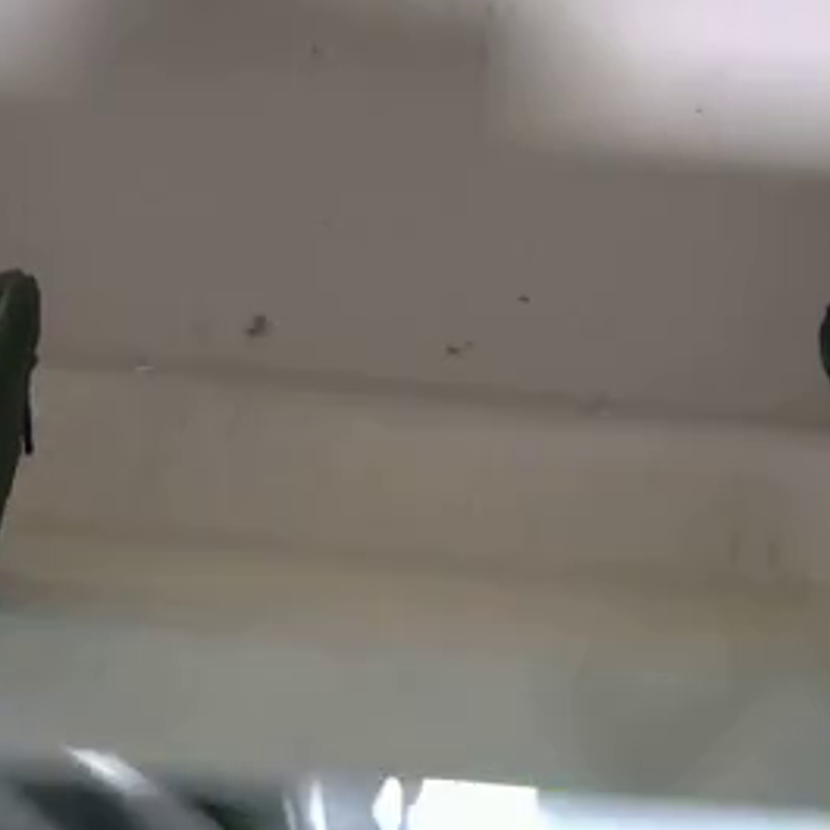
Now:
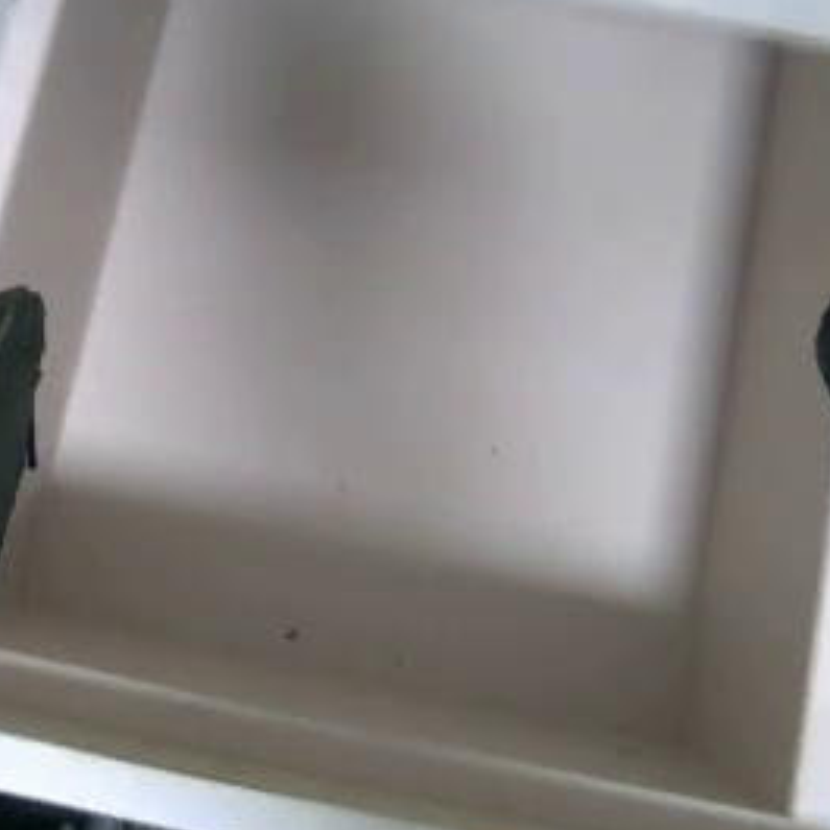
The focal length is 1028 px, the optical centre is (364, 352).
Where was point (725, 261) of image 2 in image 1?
out of view
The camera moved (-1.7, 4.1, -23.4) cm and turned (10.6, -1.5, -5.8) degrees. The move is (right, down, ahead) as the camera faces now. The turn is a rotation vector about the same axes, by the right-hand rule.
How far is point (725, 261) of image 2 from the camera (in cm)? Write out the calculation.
Match in image 1: out of view, so can't triangulate
Depth by eye ≈ 49.4 cm
